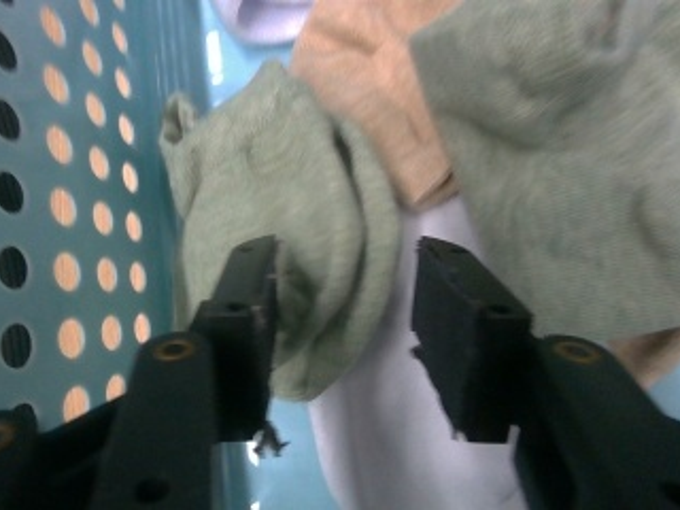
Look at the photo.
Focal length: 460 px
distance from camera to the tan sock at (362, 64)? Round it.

0.14 m

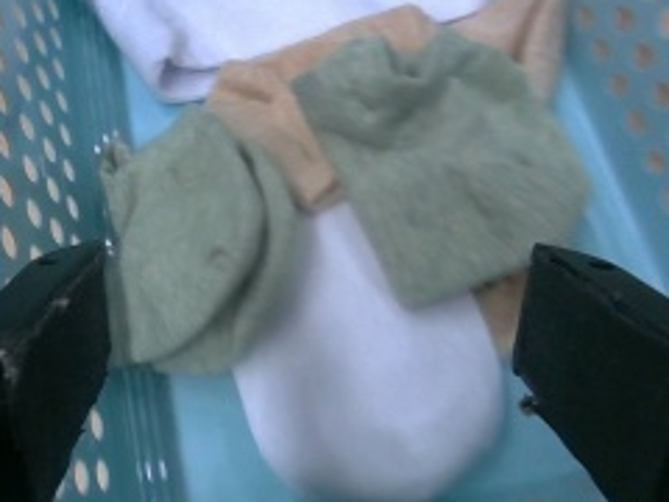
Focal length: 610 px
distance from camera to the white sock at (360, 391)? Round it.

0.18 m

